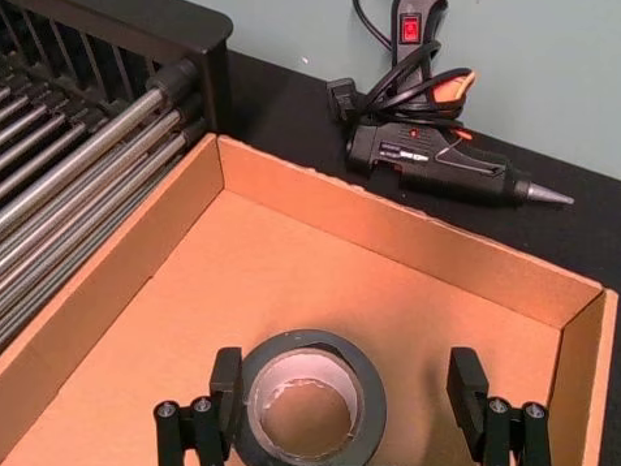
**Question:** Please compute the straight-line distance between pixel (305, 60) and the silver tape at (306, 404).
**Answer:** 23.0 cm

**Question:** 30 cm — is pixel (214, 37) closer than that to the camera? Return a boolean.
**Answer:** true

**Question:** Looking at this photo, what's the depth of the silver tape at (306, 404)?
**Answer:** 21.9 cm

